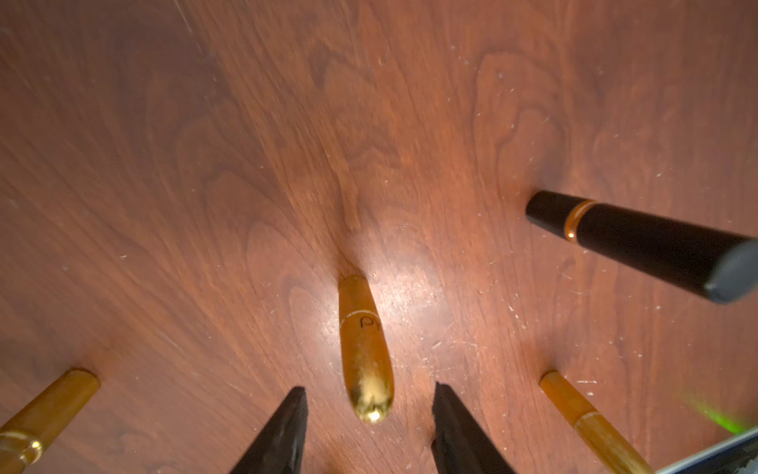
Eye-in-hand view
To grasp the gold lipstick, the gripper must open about 18 millimeters.
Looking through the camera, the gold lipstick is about 101 millimeters away.
